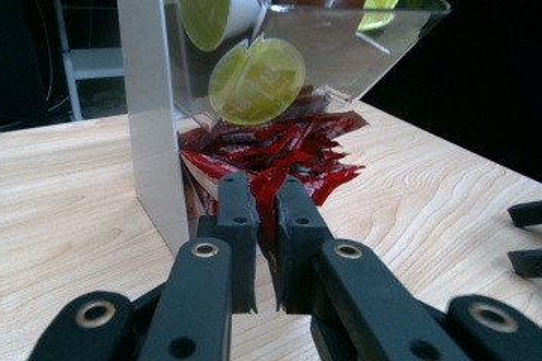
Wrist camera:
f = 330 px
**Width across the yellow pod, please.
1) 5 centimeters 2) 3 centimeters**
1)

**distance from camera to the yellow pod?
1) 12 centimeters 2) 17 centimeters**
2)

